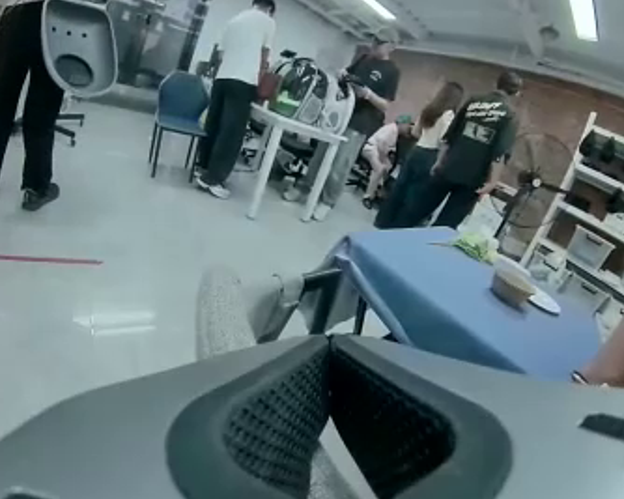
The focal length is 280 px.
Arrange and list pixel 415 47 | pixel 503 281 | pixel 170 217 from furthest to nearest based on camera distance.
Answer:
pixel 415 47 → pixel 170 217 → pixel 503 281

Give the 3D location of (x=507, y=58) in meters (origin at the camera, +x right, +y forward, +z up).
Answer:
(2.865, 2.984, 2.698)

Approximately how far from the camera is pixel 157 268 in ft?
4.263

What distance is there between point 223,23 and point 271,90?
3584 mm

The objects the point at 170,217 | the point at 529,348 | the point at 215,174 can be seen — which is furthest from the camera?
the point at 215,174

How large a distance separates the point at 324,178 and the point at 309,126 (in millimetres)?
502

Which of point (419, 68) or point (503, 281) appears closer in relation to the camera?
point (503, 281)

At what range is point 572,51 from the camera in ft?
7.334

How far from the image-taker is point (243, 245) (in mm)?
1753

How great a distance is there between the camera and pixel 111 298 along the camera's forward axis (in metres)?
1.042

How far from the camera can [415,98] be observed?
4.179 metres

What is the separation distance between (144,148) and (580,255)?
4.560 metres

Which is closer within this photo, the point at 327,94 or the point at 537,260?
the point at 327,94

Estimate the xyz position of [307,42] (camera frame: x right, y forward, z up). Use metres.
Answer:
(-0.142, 4.585, 4.007)

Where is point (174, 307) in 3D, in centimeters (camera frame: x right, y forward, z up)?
(-57.5, 114.9, -25.5)

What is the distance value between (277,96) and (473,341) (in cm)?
185.9

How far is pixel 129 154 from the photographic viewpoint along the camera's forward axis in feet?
7.481

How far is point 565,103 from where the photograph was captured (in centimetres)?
258.4

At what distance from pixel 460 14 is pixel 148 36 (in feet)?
16.086

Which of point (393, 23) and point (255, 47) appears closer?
point (255, 47)

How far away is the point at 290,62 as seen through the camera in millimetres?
1835

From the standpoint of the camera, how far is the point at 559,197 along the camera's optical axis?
2.370m

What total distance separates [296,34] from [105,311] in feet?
18.123
